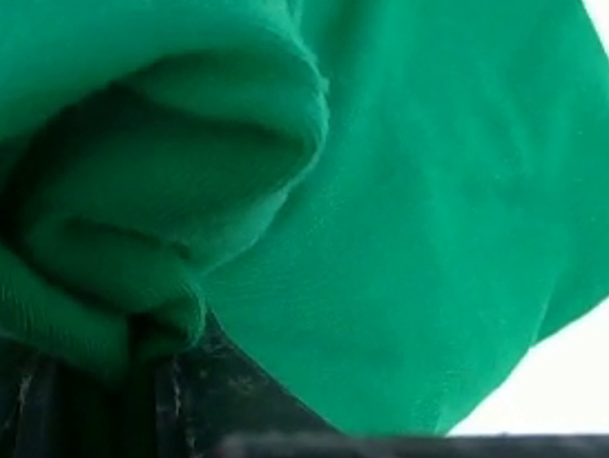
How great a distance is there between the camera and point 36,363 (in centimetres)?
9.3

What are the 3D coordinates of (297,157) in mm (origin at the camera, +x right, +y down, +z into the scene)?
(-1, -9, 107)

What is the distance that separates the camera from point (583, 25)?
0.193 meters

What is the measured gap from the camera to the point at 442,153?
0.184 m

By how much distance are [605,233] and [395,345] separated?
58 millimetres

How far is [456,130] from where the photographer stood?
0.610ft

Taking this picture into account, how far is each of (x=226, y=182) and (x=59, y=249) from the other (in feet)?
0.072

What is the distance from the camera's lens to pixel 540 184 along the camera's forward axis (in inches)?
7.76

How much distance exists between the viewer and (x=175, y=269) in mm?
99

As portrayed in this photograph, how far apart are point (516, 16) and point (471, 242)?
0.048m

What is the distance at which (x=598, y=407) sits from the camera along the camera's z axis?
0.862ft

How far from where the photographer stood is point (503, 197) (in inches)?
7.60

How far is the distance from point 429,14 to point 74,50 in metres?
0.114

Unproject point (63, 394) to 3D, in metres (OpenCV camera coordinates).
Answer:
(-0.025, 0.017, 0.088)

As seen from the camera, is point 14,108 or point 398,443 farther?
point 14,108

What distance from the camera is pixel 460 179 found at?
0.613 feet

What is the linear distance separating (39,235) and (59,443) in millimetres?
22

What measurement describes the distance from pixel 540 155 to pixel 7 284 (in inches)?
5.47

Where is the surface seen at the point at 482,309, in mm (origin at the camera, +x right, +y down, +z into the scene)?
(36, 16, 190)
